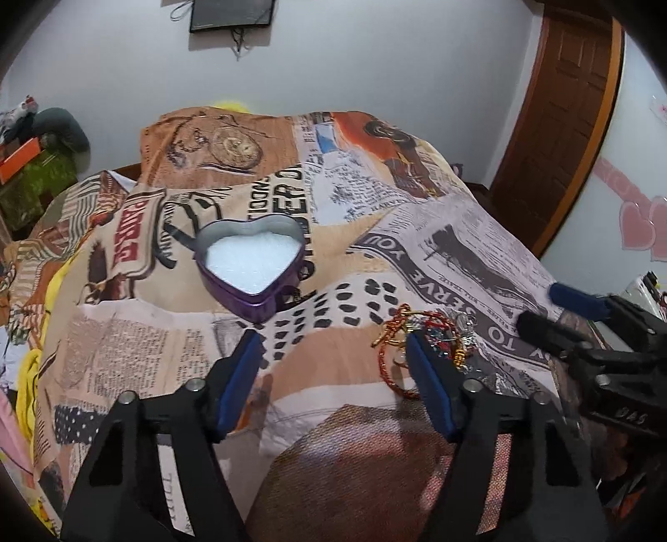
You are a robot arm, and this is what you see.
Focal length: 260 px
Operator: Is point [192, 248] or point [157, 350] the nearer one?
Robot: point [157, 350]
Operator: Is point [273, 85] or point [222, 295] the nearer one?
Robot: point [222, 295]
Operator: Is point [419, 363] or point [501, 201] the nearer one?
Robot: point [419, 363]
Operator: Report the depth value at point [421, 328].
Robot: about 17 centimeters
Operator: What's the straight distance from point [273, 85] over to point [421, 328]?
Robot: about 139 centimeters
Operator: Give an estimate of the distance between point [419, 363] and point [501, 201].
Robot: about 223 centimeters
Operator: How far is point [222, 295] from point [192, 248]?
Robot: about 8 centimeters
